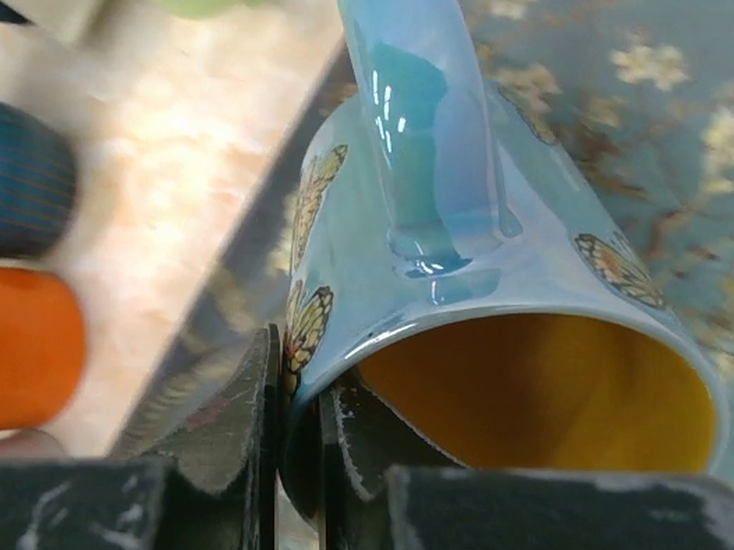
**how far apart the spot at pixel (258, 390) and the spot at pixel (648, 301)
I need it in inches.**
2.7 in

**how far apart the spot at pixel (633, 102) and the spot at pixel (674, 163)
I need it in inches.**
1.1 in

**how far apart the spot at pixel (602, 309) and the spot at pixel (375, 138)
I need it in inches.**
1.8 in

**Report the depth value at the spot at pixel (602, 309). I need it in inches.**
3.9 in

**What distance separates the spot at pixel (375, 138) from the camera, in inches?**
3.8 in

**From the viewpoint of this shot, is the spot at pixel (648, 301) under 7 in away?**
Yes

**distance camera the spot at pixel (674, 163)
I need it in inches.**
8.4 in

